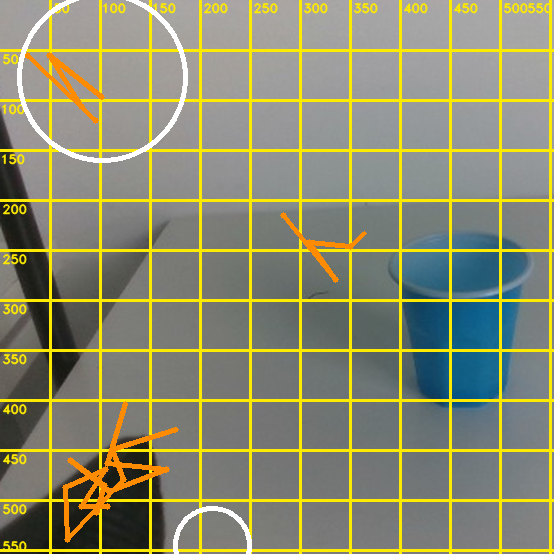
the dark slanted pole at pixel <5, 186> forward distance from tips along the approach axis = 35 centimetres
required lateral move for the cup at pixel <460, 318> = right
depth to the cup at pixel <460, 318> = 35 centimetres
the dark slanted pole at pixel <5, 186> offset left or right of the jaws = 22 centimetres to the left
